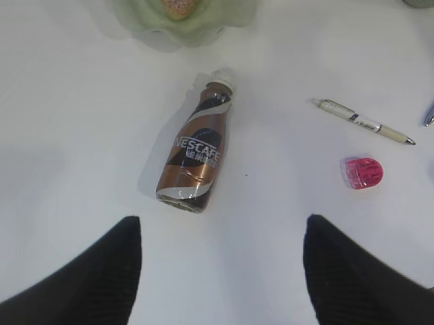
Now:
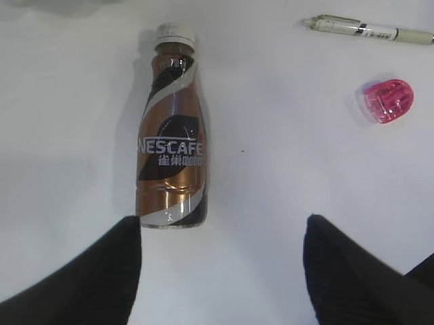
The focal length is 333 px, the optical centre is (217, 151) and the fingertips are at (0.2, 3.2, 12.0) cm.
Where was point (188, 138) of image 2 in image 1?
[212, 146]
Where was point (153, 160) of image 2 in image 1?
[183, 152]
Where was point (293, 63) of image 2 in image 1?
[299, 126]
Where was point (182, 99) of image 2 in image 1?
[215, 120]
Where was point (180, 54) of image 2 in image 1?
[222, 92]
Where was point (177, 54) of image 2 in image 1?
[220, 91]
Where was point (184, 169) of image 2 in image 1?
[202, 165]
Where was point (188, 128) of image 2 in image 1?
[214, 139]
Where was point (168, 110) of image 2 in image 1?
[204, 123]
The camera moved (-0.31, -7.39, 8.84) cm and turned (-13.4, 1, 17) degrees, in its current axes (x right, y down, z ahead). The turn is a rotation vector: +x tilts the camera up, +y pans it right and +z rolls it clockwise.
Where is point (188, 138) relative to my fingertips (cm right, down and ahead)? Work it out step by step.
Same point in image 1: (212, 146)
Lens distortion: small
With the camera's turn undone = (212, 146) rotated by (13.4, -1, -17) degrees = (193, 70)
Disparity in y = 70 − 138 = -68 px
Pixels from centre = 70 − 151 = -81 px
Depth = (focal length × move down − pixels from centre × move ahead) / disparity = (333 × (-7.39) − (-81) × 8.84) / (-68) = (-2460.87 − (-716.04)) / (-68) = -1744.83 / (-68) = 25.7 cm
Right of the camera = (x − centre x) × depth / focal length = (188 − 217) × 25.7 / 333 = -2.2 cm
Down from the camera = (y − centre y) × depth / focal length = (138 − 151) × 25.7 / 333 = -1.0 cm
Offset = (right, down, depth) − fingertips = (-2.2, -1.0, 25.7) − (0.2, 3.2, 12.0) = (-2.4, -4.2, 13.7) cm
Is that point where the fingertips would close? no
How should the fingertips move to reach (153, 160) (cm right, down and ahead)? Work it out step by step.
Same point in image 1: (183, 152)
Lens distortion: small
With the camera's turn undone = (183, 152) rotated by (13.4, -1, -17) degrees = (166, 85)
Disparity in y = 85 − 160 = -75 px
Pixels from centre = 85 − 151 = -66 px
Depth = (focal length × move down − pixels from centre × move ahead) / disparity = (333 × (-7.39) − (-66) × 8.84) / (-75) = (-2460.87 − (-583.44)) / (-75) = -1877.43 / (-75) = 25.0 cm
Right of the camera = (x − centre x) × depth / focal length = (153 − 217) × 25.0 / 333 = -4.8 cm
Down from the camera = (y − centre y) × depth / focal length = (160 − 151) × 25.0 / 333 = 0.7 cm
Offset = (right, down, depth) − fingertips = (-4.8, 0.7, 25.0) − (0.2, 3.2, 12.0) = (-5.0, -2.5, 13.0) cm
Is that point where the fingertips would close? no
